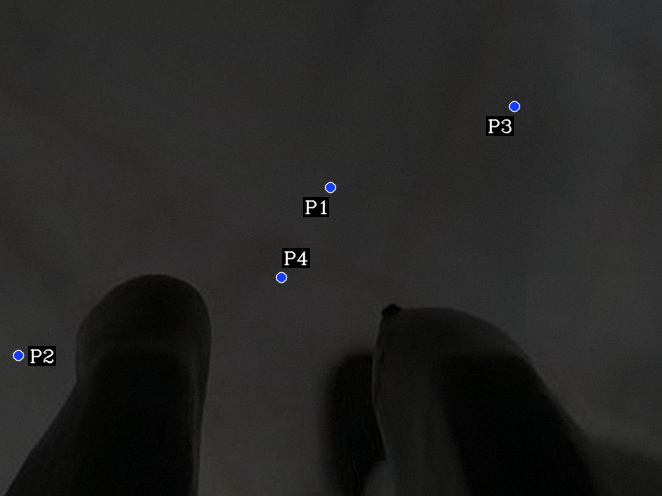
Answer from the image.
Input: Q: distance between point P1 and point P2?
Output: 29.7 centimetres.
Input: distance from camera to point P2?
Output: 65.0 centimetres.
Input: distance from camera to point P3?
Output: 67.2 centimetres.
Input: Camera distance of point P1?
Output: 66.3 centimetres.
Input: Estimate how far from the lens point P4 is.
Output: 65.9 centimetres.
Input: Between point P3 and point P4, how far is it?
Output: 23.3 centimetres.
